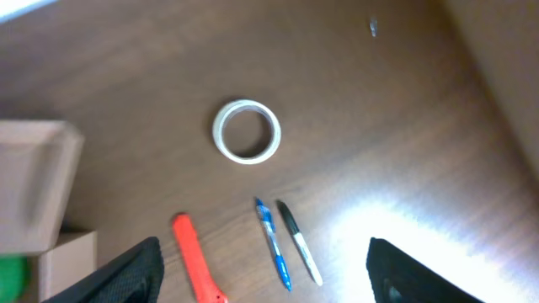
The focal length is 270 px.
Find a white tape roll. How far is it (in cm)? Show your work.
Pixel: (242, 105)
Edges: (217, 117), (277, 147)
Apparent size = sqrt((277 - 217)^2 + (147 - 117)^2) = 67 px
Real size: about 9.7 cm
Distance = focal length * real size / apparent size = 270 * 9.7 / 67 = 39.1 cm
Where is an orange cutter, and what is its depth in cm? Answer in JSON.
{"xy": [188, 241], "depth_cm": 38.9}
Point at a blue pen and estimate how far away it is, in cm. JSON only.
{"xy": [264, 215], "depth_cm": 40.9}
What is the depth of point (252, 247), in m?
0.41
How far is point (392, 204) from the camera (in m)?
0.44
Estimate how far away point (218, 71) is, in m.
0.42
